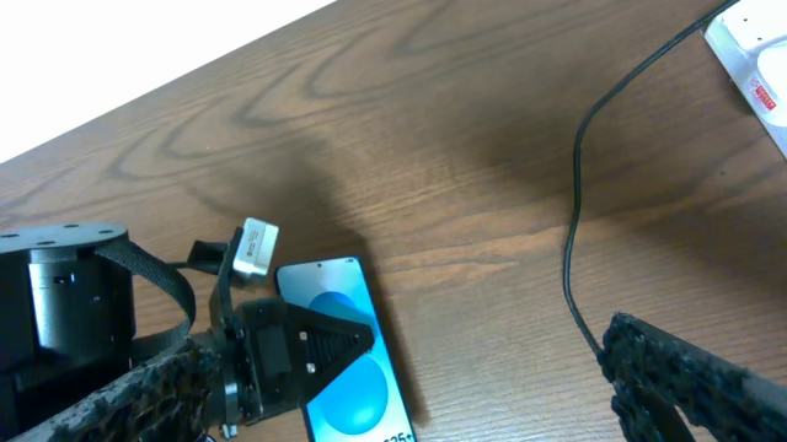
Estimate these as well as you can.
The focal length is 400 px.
Query: how much up/down does the arm need to go, in the end effector's frame, to face the phone at pixel [357, 411] straight on
Give it in millimeters.
Result: down: 177 millimeters
